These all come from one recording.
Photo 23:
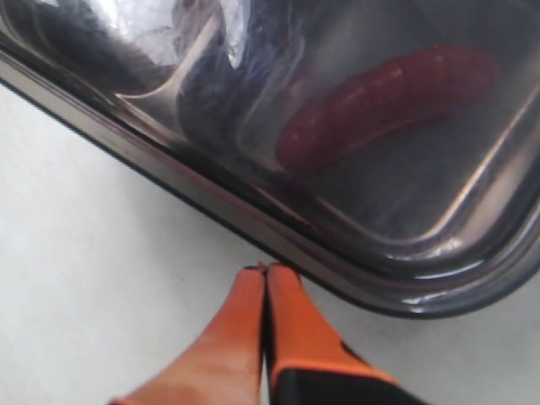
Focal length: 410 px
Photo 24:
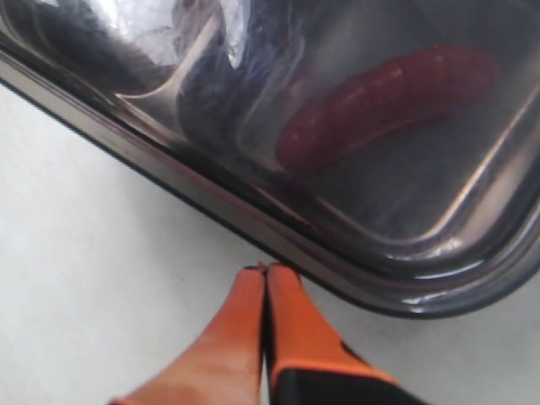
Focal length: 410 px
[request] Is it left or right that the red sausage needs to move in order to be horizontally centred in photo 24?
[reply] left
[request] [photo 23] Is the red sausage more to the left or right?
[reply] right
